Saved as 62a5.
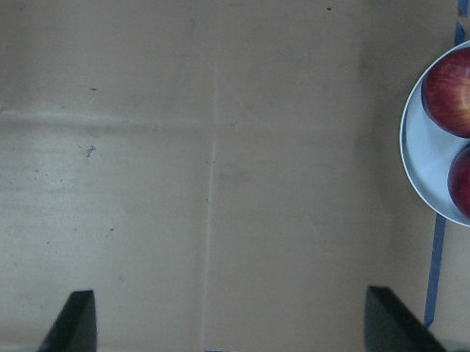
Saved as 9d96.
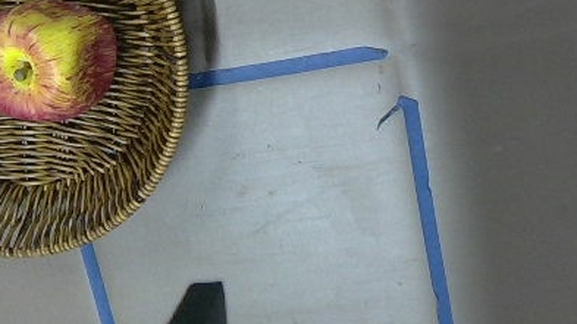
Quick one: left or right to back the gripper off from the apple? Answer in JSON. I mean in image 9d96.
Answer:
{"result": "right"}
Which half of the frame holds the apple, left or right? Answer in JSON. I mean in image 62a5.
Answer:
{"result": "right"}
